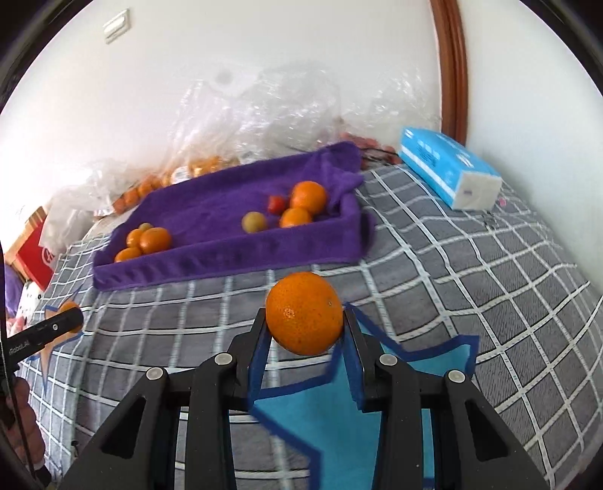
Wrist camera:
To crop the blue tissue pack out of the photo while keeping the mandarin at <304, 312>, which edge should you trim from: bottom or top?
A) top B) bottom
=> A
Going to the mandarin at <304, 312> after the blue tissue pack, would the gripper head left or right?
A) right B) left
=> B
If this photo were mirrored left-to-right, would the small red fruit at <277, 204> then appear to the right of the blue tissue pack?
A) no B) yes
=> B
